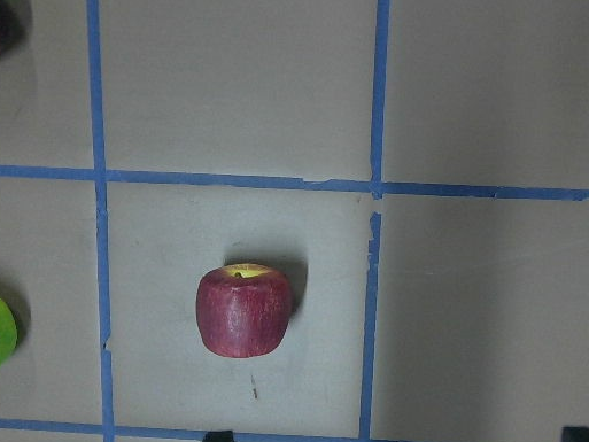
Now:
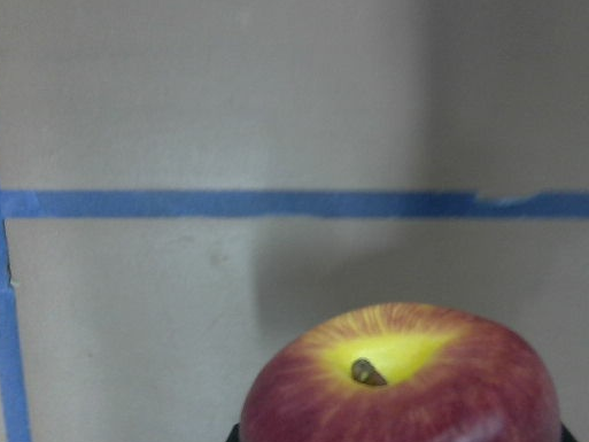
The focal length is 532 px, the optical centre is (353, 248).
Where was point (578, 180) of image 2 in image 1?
[346, 174]
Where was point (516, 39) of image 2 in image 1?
[316, 115]
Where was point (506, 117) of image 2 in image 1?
[314, 146]
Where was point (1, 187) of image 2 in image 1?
[106, 168]
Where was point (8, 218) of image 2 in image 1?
[108, 181]
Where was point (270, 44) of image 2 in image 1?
[217, 114]
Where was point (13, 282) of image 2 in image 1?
[107, 209]
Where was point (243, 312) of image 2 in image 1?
[204, 226]
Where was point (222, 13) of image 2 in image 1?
[198, 101]
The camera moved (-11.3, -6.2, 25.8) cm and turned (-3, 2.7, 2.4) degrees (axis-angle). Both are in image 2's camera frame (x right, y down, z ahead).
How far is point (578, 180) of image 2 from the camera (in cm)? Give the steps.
Match in image 1: (346, 174)
Lens distortion: small
With the camera's turn undone = (346, 174) rotated by (3, -2.7, -2.4) degrees = (317, 146)
Disparity in x = 317 - 578 = -261 px
Pixels from centre = 317 - 353 = -36 px
Depth = (focal length · move right - pixels from centre · move ahead) / disparity = (532 · (-11.3) - (-36) · 25.8) / (-261) = (-6011.6 - (-928.8)) / (-261) = -5082.8 / (-261) = 19.5 cm
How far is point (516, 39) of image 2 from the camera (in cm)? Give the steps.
Match in image 1: (316, 115)
Lens distortion: small
With the camera's turn undone = (316, 115) rotated by (3, -2.7, -2.4) degrees = (284, 87)
Disparity in x = 284 - 516 = -232 px
Pixels from centre = 284 - 353 = -69 px
Depth = (focal length · move right - pixels from centre · move ahead) / disparity = (532 · (-11.3) - (-69) · 25.8) / (-232) = (-6011.6 - (-1780.2)) / (-232) = -4231.4 / (-232) = 18.2 cm
